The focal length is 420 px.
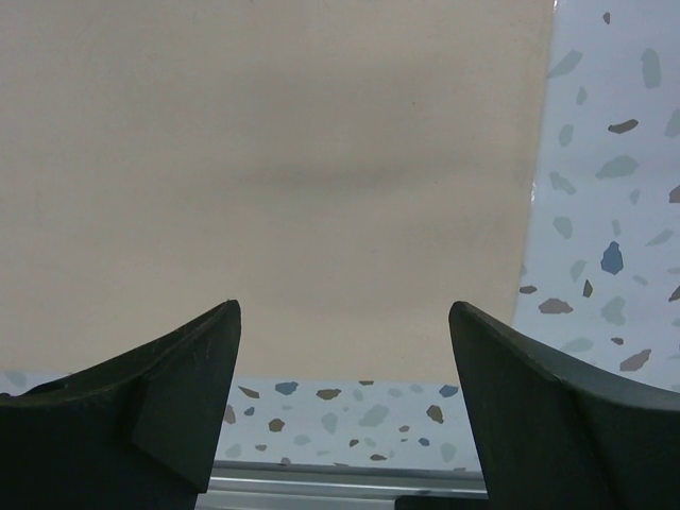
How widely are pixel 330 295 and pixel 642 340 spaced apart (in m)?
0.21

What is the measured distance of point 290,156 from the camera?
0.24 meters

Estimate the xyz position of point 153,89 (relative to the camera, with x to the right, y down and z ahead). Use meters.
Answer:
(-0.107, -0.095, 0.228)

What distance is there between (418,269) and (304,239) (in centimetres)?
7.3

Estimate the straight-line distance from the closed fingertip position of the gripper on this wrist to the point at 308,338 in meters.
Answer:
0.15

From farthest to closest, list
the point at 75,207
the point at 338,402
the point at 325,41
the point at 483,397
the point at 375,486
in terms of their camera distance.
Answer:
the point at 375,486
the point at 338,402
the point at 75,207
the point at 325,41
the point at 483,397

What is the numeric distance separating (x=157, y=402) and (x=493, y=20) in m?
0.22

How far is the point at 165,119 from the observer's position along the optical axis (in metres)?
0.23

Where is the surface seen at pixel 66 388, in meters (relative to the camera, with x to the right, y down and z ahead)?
(-0.050, 0.023, 0.074)

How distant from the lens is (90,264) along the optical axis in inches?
11.09

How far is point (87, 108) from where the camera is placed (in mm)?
236

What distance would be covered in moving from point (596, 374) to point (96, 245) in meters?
0.29

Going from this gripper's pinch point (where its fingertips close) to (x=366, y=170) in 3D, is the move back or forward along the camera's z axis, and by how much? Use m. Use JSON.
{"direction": "forward", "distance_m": 0.088}

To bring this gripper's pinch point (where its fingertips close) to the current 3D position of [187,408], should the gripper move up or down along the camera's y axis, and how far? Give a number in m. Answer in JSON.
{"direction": "down", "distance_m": 0.018}

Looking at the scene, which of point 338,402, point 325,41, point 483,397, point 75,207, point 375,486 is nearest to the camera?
point 483,397

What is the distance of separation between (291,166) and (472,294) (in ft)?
0.45

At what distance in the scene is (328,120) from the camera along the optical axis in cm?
22.7

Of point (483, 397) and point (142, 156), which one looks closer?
point (483, 397)

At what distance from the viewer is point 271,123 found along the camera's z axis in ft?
0.76

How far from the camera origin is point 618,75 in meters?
0.21

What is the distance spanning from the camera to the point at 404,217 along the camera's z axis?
9.74 inches

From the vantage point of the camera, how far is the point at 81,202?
0.858 feet

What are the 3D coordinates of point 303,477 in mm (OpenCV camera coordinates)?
(-39, 187, 360)

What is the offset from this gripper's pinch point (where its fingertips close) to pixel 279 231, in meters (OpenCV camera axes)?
(-0.041, -0.037, 0.109)

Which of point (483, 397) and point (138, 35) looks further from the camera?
point (138, 35)

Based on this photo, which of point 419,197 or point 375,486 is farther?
point 375,486

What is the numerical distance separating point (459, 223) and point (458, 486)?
233 mm
